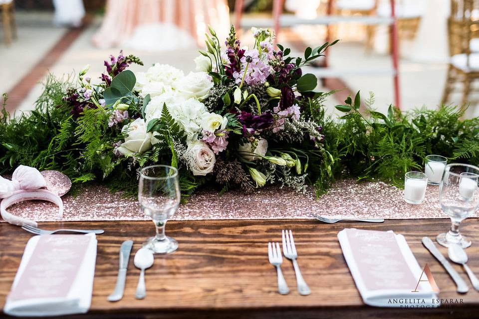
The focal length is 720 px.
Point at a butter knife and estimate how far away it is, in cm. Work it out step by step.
Pixel: (121, 271)
Edge pixels: (115, 300), (128, 240)
Apparent span = sqrt((128 - 115)**2 + (300 - 240)**2) = 61 px
Actual span ~ 10.7 cm
Depth = focal length * actual span / apparent span = 720 * 10.7 / 61 = 126.3 cm
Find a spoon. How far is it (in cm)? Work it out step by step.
Pixel: (142, 265)
Edge pixels: (139, 298), (144, 248)
Apparent span = sqrt((144 - 139)**2 + (298 - 248)**2) = 50 px
Actual span ~ 8.9 cm
Depth = focal length * actual span / apparent span = 720 * 8.9 / 50 = 128.2 cm
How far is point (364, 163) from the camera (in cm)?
165.9
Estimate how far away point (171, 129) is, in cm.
148.8
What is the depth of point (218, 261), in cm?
128.6
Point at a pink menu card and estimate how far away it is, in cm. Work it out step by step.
Pixel: (51, 267)
Edge pixels: (14, 300), (83, 236)
Apparent span = sqrt((83 - 14)**2 + (300 - 236)**2) = 94 px
Actual span ~ 16.2 cm
Depth = focal length * actual span / apparent span = 720 * 16.2 / 94 = 124.1 cm
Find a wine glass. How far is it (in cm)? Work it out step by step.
Pixel: (159, 203)
Edge pixels: (158, 165), (161, 252)
Apparent span = sqrt((161 - 158)**2 + (252 - 165)**2) = 87 px
Actual span ~ 15.5 cm
Depth = focal length * actual span / apparent span = 720 * 15.5 / 87 = 128.3 cm
